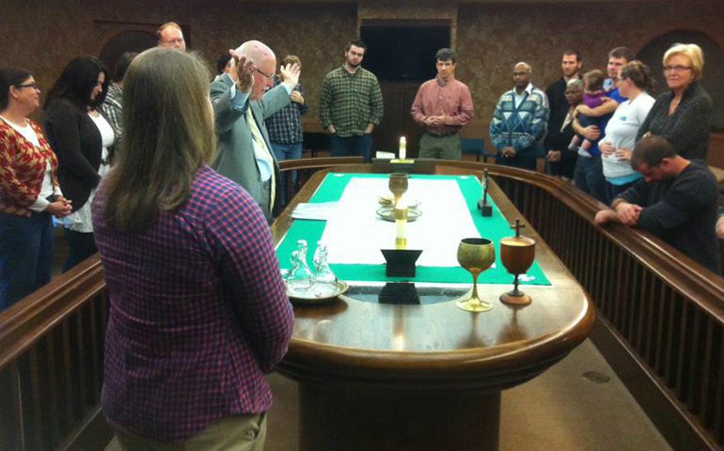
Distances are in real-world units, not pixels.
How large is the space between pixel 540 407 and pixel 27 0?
800cm

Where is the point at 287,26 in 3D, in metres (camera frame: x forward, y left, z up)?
(9.53, 0.99, 2.63)

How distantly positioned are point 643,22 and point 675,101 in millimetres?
5832

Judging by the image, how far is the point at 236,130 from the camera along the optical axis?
3105mm

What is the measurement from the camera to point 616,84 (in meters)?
5.43

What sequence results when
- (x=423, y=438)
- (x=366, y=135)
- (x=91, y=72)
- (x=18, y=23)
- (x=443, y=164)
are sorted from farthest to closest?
(x=18, y=23) > (x=366, y=135) > (x=443, y=164) > (x=91, y=72) > (x=423, y=438)

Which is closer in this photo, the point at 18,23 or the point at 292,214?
the point at 292,214

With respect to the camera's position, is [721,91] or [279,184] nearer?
[279,184]

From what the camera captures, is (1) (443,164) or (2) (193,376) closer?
(2) (193,376)

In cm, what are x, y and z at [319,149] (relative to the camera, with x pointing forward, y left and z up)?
(832, 49, 88)

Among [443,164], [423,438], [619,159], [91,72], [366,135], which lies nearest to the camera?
[423,438]

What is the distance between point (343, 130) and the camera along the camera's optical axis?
264 inches

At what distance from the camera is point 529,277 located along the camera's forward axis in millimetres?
2318

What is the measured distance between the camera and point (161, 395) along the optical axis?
1369 mm

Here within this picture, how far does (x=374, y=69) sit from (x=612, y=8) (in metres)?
3.11

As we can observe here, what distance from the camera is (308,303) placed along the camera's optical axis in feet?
6.64

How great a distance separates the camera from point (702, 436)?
248cm

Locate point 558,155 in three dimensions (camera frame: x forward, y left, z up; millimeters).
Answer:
(6059, -1658, 590)

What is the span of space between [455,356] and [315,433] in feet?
2.21

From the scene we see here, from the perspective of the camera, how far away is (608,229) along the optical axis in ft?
11.6

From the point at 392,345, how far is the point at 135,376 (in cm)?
65

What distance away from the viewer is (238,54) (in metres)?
2.97

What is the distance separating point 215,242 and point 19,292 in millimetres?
2370
